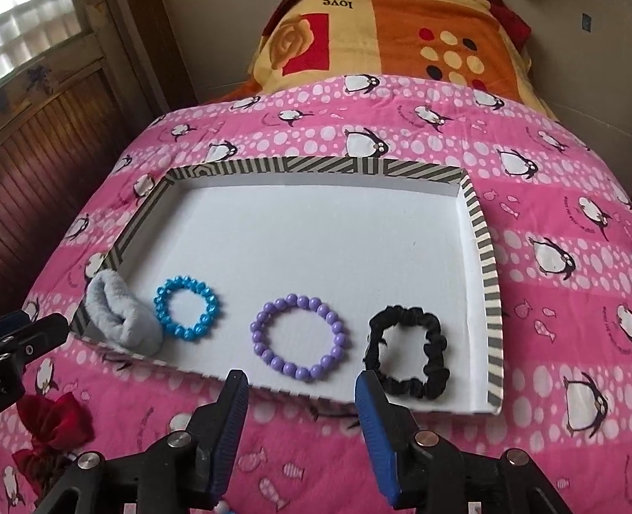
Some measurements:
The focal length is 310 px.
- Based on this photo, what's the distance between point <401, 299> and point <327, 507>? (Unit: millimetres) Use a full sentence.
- The real-world distance between point <401, 299> and point <327, 507> is approximately 153 millimetres.
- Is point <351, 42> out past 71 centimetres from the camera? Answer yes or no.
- no
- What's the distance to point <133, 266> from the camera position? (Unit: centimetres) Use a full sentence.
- Along the camera's viewing axis, point <133, 266> is 27.9 centimetres out.
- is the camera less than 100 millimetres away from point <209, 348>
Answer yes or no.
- no
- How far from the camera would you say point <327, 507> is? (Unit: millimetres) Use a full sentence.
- Point <327, 507> is at a depth of 139 millimetres.
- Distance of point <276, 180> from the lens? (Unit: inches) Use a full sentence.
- Looking through the camera, point <276, 180> is about 12.9 inches away.
